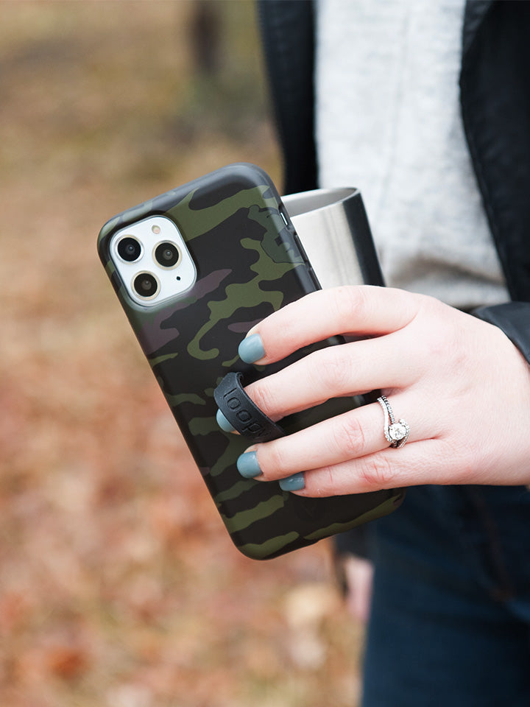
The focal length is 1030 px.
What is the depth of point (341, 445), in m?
0.373
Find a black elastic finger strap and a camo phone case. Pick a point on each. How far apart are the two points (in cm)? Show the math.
Black elastic finger strap: pixel (244, 411), depth ~ 38.0 cm
Camo phone case: pixel (210, 344), depth ~ 40.5 cm
Offset in the image plane ~ 2.9 cm
Depth offset = 40.5 - 38.0 = 2.5 cm
Straight-line distance = sqrt(offset in the image plane**2 + depth offset**2) = sqrt(2.9**2 + 2.5**2) = 3.8 cm
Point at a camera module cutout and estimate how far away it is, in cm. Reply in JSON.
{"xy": [152, 261], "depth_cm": 40.8}
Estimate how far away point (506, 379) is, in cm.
37.9
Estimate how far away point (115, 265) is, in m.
0.410
